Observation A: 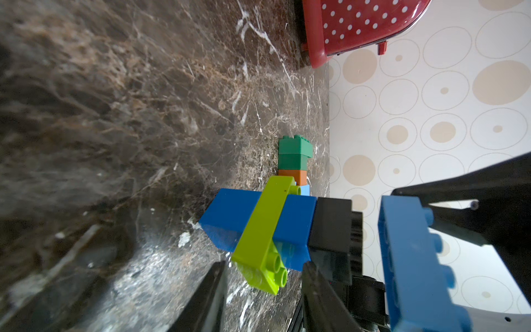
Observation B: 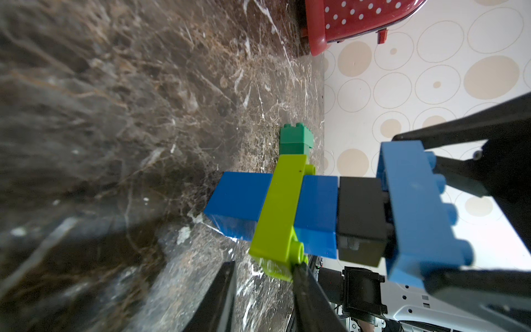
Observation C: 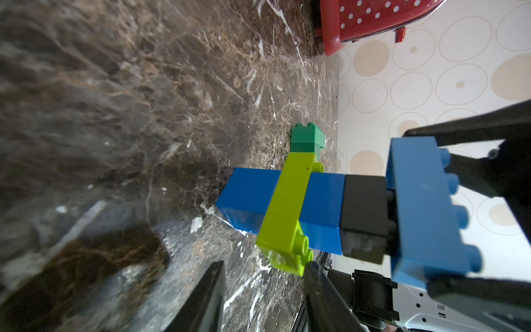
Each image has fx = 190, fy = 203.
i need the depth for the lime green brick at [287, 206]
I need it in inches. 4.0
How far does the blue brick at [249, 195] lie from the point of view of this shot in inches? 4.7
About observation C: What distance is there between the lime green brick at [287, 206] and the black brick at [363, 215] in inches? 1.4
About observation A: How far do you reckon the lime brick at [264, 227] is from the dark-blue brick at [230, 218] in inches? 1.1
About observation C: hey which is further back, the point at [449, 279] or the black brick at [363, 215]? black brick at [363, 215]
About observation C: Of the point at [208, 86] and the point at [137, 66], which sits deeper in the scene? point at [208, 86]
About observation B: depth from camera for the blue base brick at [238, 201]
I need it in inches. 4.5
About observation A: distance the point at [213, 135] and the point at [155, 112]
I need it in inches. 1.8
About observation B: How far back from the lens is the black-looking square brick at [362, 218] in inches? 3.3
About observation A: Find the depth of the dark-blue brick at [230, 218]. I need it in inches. 4.9
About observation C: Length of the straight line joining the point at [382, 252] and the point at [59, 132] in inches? 5.1
